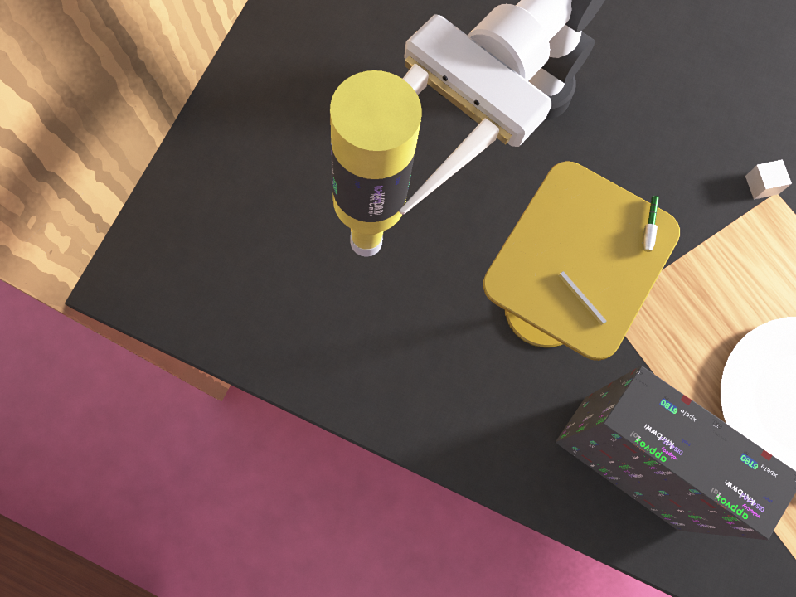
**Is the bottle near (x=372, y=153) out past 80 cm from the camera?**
No.

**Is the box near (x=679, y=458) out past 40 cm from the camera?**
Yes.

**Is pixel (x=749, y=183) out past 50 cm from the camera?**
Yes.

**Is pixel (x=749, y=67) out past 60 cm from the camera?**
Yes.

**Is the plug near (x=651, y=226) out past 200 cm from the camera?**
No.

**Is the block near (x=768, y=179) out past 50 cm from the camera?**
Yes.

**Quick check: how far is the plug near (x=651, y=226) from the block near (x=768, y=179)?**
29.1 cm.

